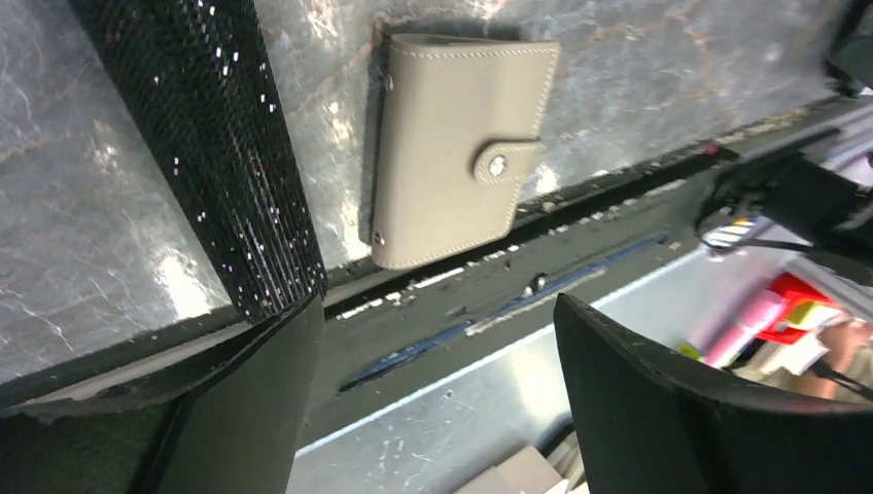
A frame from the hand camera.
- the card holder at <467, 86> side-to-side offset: 1.2 centimeters to the right
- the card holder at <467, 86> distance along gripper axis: 7.8 centimeters
